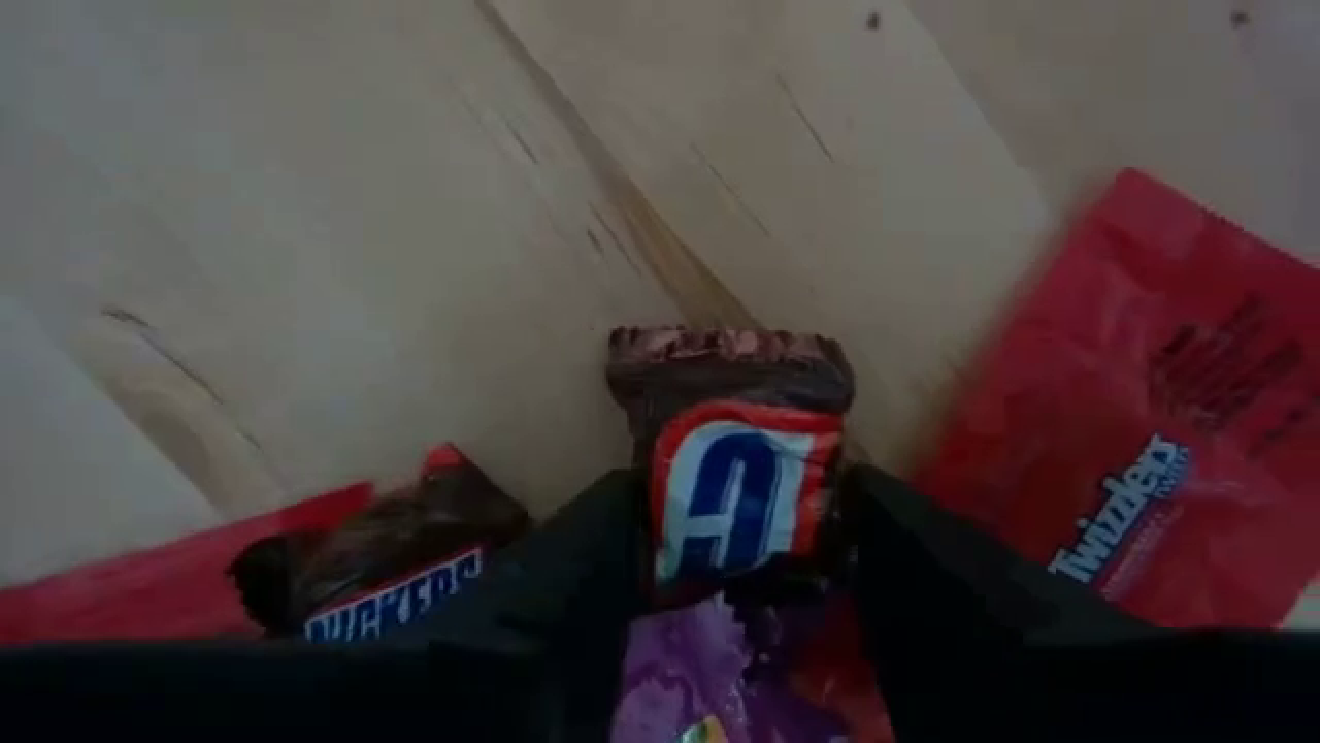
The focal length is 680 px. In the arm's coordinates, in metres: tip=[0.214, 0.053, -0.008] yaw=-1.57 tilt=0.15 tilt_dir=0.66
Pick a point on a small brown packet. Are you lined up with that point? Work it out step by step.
Small brown packet: at (735, 465)
Spot straight below the gripper: (730, 490)
Error right in the image ≈ 0.001 m
Error up in the image ≈ 0.010 m
Image right, in the arm's axes = (cos(yaw), sin(yaw)) = (cos(-1.57), sin(-1.57)) = (0.001, -1.000)
Image up, in the arm's axes = (-sin(yaw), cos(yaw)) = (1.000, 0.001)
Move = error right * image right + error up * image up = 0.001 * (0.001, -1.000) + 0.010 * (1.000, 0.001) = (0.010, -0.001) m
Target = tip + move = (0.214, 0.053) + (0.010, -0.001) = (0.224, 0.052) m
Distance to move = sqrt(0.010^2 + (-0.001)^2) = 0.010 m
Lined up (within 0.02 m)? 0.010 < 0.02, so yes
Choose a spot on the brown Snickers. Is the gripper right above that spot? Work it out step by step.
Brown Snickers: at (374, 568)
Spot straight below the gripper: (730, 490)
Error right in the image ≈ -0.055 m
Error up in the image ≈ -0.011 m
Image right, in the arm's axes = (cos(yaw), sin(yaw)) = (cos(-1.57), sin(-1.57)) = (0.001, -1.000)
Image up, in the arm's axes = (-sin(yaw), cos(yaw)) = (1.000, 0.001)
Move = error right * image right + error up * image up = -0.055 * (0.001, -1.000) + (-0.011) * (1.000, 0.001) = (-0.011, 0.055) m
Target = tip + move = (0.214, 0.053) + (-0.011, 0.055) = (0.203, 0.108) m
Distance to move = sqrt((-0.011)^2 + 0.055^2) = 0.056 m
Lined up (within 0.02 m)? 0.056 >= 0.02, so no
